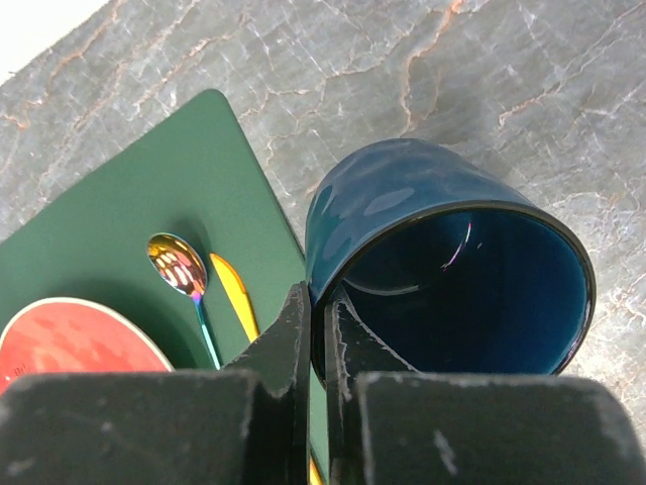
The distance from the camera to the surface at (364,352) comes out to 87 millimetres.
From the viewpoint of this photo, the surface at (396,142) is 181 millimetres away.
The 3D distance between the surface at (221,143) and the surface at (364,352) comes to 243 millimetres.
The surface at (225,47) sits 287 millimetres from the camera.
